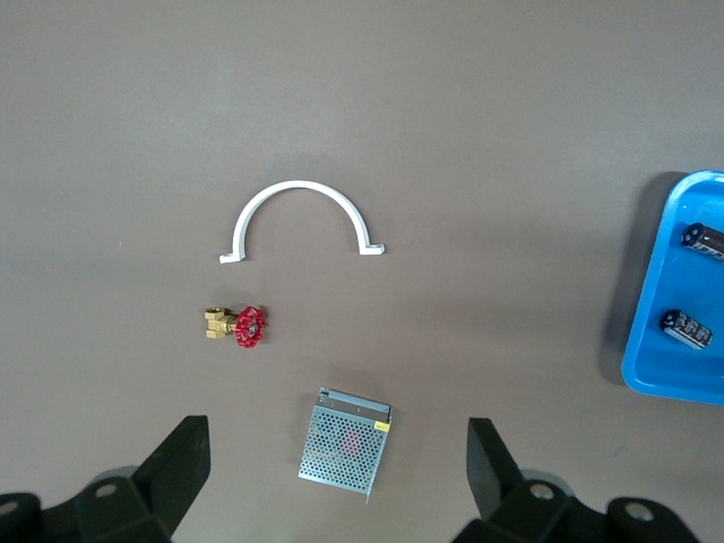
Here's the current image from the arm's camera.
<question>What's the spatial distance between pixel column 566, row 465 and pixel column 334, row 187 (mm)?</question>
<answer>475</answer>
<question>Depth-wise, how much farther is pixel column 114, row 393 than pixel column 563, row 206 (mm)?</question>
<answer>101</answer>
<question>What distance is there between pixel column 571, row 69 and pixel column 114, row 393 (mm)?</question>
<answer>712</answer>
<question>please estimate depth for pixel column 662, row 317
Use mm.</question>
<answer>524</answer>
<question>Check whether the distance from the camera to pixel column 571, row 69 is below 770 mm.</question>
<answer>yep</answer>
